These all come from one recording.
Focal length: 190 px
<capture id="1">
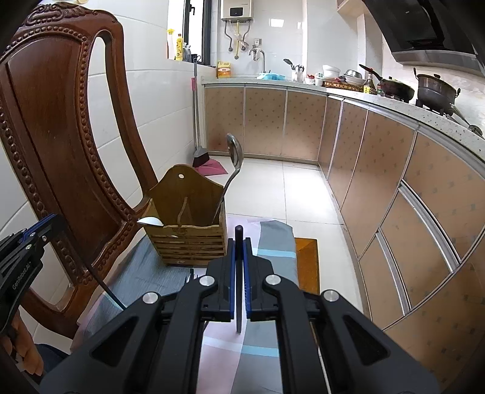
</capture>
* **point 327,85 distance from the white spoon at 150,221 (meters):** 1.730
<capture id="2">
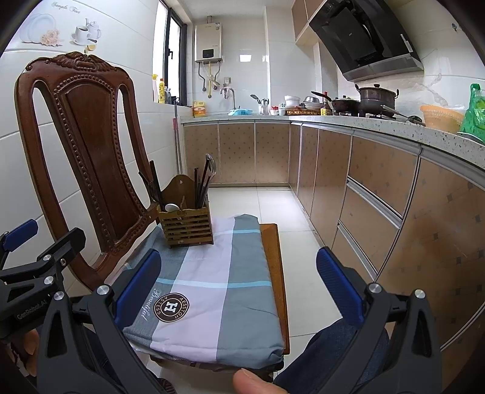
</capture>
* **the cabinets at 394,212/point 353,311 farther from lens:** cabinets at 394,212
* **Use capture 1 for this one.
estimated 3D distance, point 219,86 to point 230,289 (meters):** 1.792
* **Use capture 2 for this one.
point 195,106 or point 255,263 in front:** point 255,263
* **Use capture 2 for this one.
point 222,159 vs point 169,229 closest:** point 169,229
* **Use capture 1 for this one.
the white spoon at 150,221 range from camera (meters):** 0.276
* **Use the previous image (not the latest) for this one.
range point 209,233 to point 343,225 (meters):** 1.034
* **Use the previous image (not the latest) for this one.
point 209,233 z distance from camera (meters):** 0.299
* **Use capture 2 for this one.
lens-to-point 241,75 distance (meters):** 2.014
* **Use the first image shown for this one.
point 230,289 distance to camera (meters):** 0.076
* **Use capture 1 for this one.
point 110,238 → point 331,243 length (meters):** 1.033
